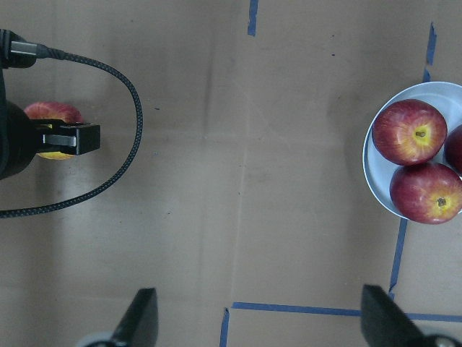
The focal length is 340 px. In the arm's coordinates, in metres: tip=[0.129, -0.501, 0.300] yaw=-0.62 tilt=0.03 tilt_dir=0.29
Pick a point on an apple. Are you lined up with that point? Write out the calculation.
Apple: pixel (409, 130)
Spot straight below the gripper: (237, 196)
Gap right in the picture: about 0.196 m
Gap up in the picture: about 0.083 m
Picture right, in the arm's axes = (cos(yaw), sin(yaw)) = (cos(-0.62), sin(-0.62)) = (0.814, -0.581)
Picture up, in the arm's axes = (-sin(yaw), cos(yaw)) = (0.581, 0.814)
Move = gap right * picture right + gap up * picture up = 0.196 * (0.814, -0.581) + 0.083 * (0.581, 0.814) = (0.208, -0.046) m
New position = tip + move = (0.129, -0.501) + (0.208, -0.046) = (0.337, -0.547) m
Distance to move = sqrt(0.208^2 + (-0.046)^2) = 0.213 m
Lined up (within 0.02 m)? 0.213 >= 0.02, so no
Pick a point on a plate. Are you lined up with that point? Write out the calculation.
Plate: pixel (443, 95)
Spot straight below the gripper: (237, 196)
Gap right in the picture: about 0.274 m
Gap up in the picture: about 0.129 m
Picture right, in the arm's axes = (cos(yaw), sin(yaw)) = (cos(-0.62), sin(-0.62)) = (0.814, -0.581)
Picture up, in the arm's axes = (-sin(yaw), cos(yaw)) = (0.581, 0.814)
Move = gap right * picture right + gap up * picture up = 0.274 * (0.814, -0.581) + 0.129 * (0.581, 0.814) = (0.298, -0.054) m
New position = tip + move = (0.129, -0.501) + (0.298, -0.054) = (0.427, -0.555) m
Distance to move = sqrt(0.298^2 + (-0.054)^2) = 0.303 m
Lined up (within 0.02 m)? 0.303 >= 0.02, so no
